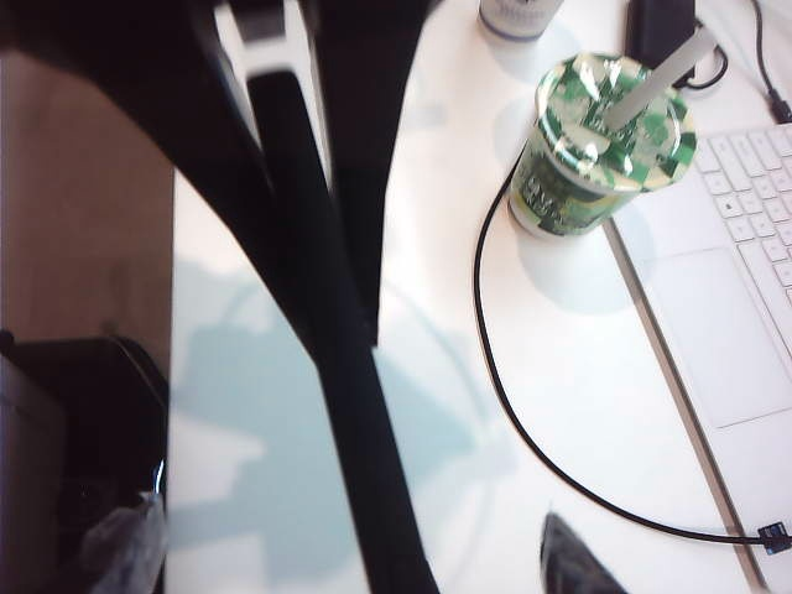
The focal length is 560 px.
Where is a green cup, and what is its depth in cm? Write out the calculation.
Location: (578, 170)
Endpoints: (549, 72), (624, 203)
Size in pixels = √((624 − 549)² + (203 − 72)²) = 151 px
Real size ≈ 8.3 cm
Depth = focal length × real size / size in pixels = 560 × 8.3 / 151 = 30.8 cm
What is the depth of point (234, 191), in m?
0.109
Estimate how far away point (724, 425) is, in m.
0.346
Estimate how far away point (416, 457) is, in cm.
31.5
